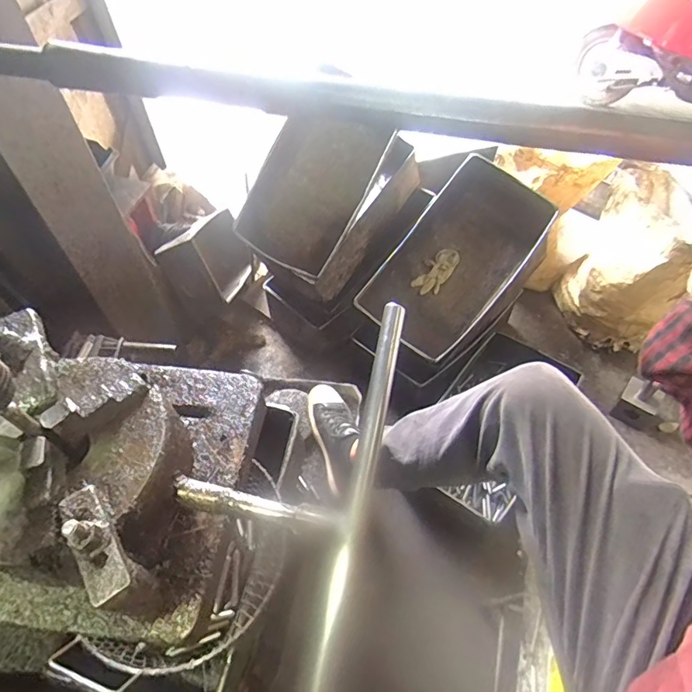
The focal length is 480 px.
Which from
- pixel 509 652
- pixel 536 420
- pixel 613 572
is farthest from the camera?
pixel 509 652

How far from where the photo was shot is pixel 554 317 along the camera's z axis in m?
1.901

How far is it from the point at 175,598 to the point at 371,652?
990mm

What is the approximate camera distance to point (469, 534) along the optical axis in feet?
4.390

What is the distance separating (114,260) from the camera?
116.4 cm

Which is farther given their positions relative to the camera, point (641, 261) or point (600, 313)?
point (600, 313)

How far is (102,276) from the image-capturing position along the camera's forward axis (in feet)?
3.620

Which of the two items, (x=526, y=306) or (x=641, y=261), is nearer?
(x=641, y=261)

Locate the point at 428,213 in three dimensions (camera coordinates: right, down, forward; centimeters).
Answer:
(27.8, -44.5, 160.7)

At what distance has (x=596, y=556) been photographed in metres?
0.525

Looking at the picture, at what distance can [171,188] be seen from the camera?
1.944 metres

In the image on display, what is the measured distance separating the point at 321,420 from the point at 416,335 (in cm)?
65.6

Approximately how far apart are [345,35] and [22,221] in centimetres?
87.2

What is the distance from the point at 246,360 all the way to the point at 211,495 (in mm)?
1418

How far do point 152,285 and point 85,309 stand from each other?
213 millimetres

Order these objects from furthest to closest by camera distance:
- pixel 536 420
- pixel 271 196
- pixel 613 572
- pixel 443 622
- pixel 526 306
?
pixel 526 306
pixel 271 196
pixel 443 622
pixel 536 420
pixel 613 572

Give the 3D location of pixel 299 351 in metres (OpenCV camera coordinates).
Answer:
(-0.182, 0.020, 1.855)

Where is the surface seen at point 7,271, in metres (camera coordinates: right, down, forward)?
(-0.880, -0.194, 1.240)

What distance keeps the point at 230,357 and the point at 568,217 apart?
147.8 centimetres

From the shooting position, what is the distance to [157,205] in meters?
1.976

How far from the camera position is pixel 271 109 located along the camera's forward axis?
1557 millimetres

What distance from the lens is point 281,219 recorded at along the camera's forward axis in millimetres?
1596

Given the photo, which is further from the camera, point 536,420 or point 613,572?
point 536,420
